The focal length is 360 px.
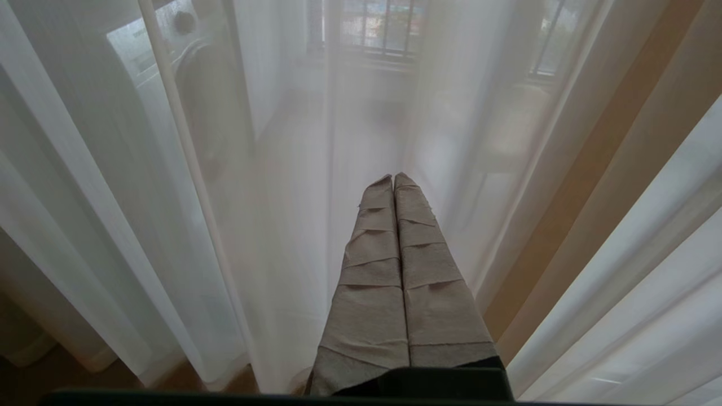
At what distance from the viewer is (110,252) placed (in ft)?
2.563

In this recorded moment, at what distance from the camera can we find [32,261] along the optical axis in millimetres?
712

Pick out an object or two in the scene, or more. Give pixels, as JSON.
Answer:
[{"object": "white appliance", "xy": [169, 73]}]

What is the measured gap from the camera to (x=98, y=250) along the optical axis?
2.498ft
